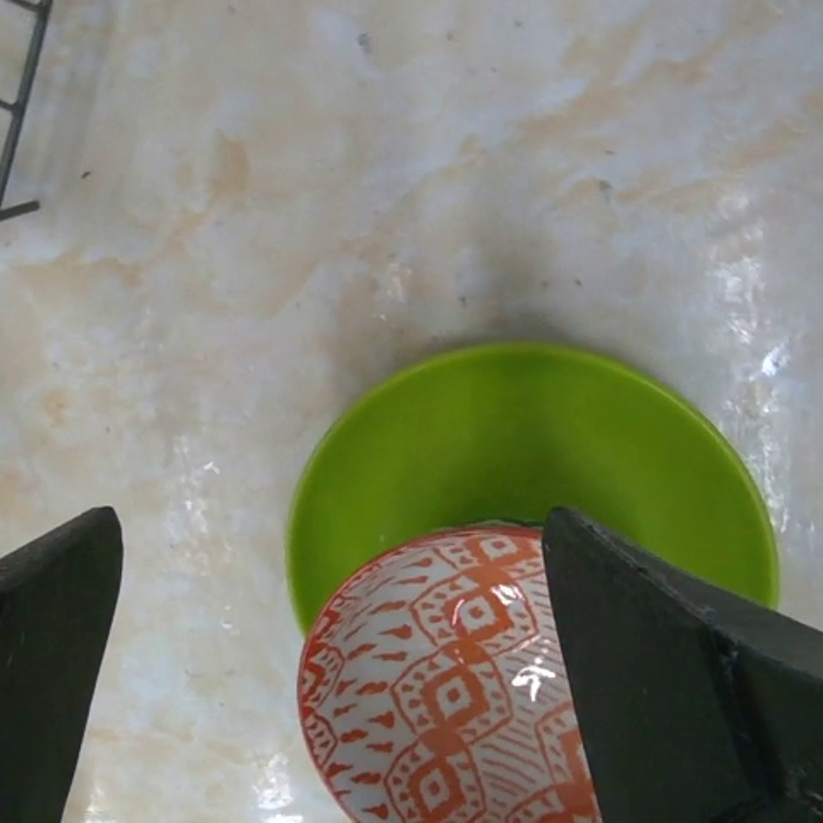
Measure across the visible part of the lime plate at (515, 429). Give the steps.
Real size: about 13.5 cm
Edges: (295, 492), (744, 468)
Apparent size = sqrt((744 - 295)^2 + (492 - 468)^2) = 450 px
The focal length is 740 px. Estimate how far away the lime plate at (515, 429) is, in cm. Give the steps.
Distance from the camera = focal length * real size / apparent size = 740 * 13.5 / 450 = 22.2 cm
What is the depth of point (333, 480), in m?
0.246
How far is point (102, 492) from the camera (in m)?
0.286
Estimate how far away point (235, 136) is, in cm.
24.0
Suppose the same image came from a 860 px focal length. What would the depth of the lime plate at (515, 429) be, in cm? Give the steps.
Distance from the camera = focal length * real size / apparent size = 860 * 13.5 / 450 = 25.8 cm
